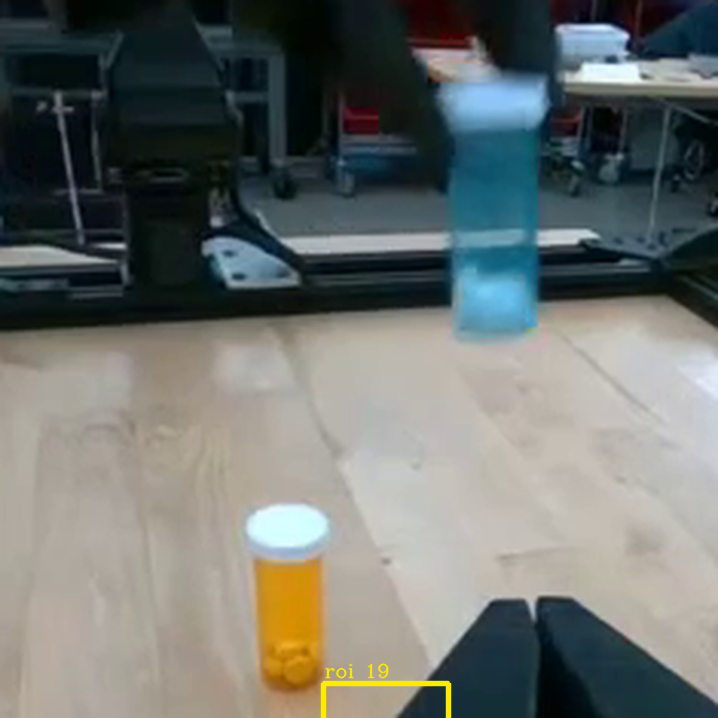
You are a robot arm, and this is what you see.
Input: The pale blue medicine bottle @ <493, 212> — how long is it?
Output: Approximately 0.065 m
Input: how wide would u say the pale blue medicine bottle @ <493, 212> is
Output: Approximately 0.022 m
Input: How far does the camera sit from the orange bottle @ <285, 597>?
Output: Approximately 0.323 m
